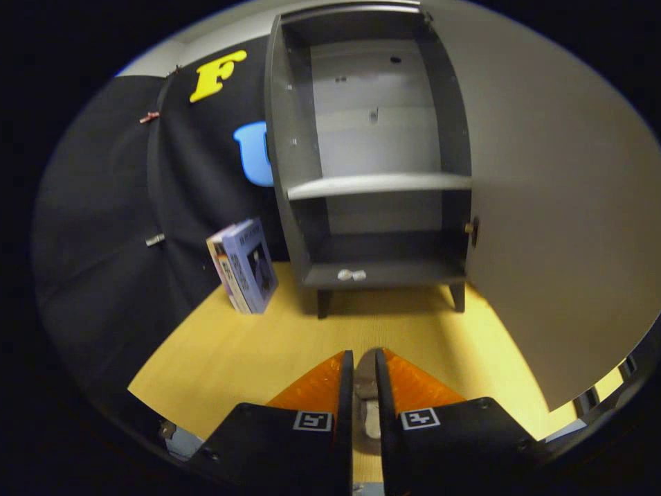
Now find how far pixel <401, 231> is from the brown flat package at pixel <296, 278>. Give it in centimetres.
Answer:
not visible
distance camera pixel <352, 235>
Give it in centimetres.
Answer:
68.7 cm
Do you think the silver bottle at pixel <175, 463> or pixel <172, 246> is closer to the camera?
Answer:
no silver bottle in view
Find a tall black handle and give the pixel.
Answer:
no tall black handle in this image
For this image, determine the depth of pixel <369, 332>. Give it in centimetres.
Answer:
43.6 cm
